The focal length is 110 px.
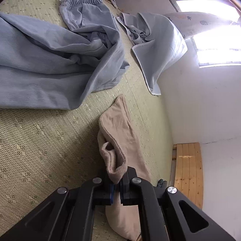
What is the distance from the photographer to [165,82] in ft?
3.948

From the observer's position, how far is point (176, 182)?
112.2 cm

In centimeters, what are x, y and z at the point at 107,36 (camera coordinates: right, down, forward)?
(-2.6, -18.1, 19.5)

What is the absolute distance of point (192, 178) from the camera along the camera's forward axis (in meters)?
1.058

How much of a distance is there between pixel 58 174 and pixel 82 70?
205 mm

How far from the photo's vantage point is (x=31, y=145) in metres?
0.126

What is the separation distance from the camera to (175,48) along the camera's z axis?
70.1 cm

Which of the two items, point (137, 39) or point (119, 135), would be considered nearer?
point (119, 135)

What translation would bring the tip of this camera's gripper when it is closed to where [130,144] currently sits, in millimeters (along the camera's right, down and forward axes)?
(39, 32, 231)

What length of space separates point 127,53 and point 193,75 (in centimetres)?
96.5

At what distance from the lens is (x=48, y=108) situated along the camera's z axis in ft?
0.478

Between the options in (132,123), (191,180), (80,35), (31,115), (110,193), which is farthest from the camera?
(191,180)

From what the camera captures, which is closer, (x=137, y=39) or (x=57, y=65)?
(x=57, y=65)

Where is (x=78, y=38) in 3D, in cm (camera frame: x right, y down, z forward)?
(-8.8, -18.1, 19.0)

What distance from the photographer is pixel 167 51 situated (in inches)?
27.04

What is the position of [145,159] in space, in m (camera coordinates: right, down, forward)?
(0.115, 0.177, 0.489)

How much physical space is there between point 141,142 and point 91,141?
0.281 meters

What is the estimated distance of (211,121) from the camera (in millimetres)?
1208

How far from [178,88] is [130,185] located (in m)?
1.371

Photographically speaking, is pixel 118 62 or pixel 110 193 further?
pixel 118 62

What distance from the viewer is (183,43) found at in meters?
0.742

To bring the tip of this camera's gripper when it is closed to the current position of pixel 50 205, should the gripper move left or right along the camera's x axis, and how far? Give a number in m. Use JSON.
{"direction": "left", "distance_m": 0.036}

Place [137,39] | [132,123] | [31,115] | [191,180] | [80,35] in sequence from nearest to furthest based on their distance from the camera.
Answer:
[31,115]
[80,35]
[132,123]
[137,39]
[191,180]

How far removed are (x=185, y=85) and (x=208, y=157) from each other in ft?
3.447

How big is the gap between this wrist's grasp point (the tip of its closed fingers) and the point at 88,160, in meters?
0.112

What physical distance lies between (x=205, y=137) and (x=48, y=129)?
187.0 centimetres

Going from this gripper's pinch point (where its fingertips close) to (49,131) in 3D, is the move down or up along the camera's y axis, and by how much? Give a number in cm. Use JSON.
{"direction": "up", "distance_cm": 2.8}
